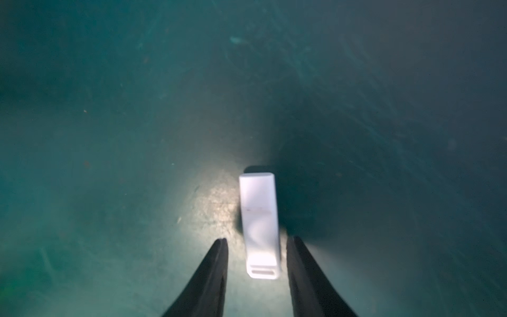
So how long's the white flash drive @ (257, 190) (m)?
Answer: 0.054
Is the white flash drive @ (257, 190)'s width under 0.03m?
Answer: Yes
